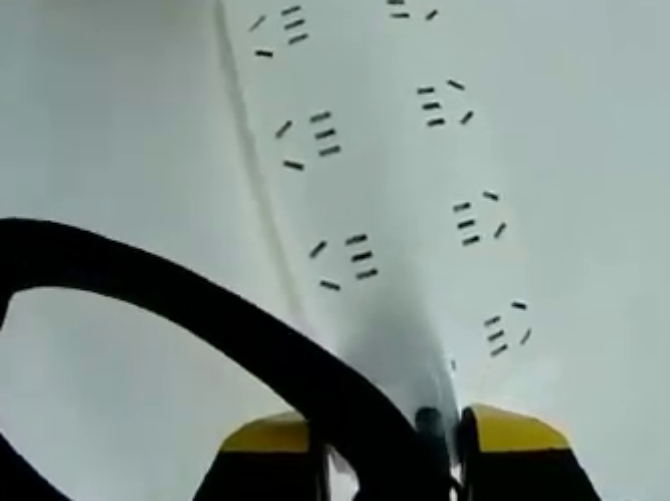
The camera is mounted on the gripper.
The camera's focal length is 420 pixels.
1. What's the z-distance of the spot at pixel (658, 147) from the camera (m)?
The camera is 0.190 metres from the spot at pixel (658, 147).
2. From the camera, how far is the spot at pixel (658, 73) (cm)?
The depth is 18.6 centimetres.
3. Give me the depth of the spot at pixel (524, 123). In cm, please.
18.0 centimetres or so.
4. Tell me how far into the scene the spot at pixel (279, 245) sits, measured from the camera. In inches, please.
Looks like 7.4 inches.
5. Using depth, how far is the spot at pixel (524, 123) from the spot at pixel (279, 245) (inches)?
Around 5.0 inches, point to point.
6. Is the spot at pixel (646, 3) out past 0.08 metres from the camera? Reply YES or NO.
YES
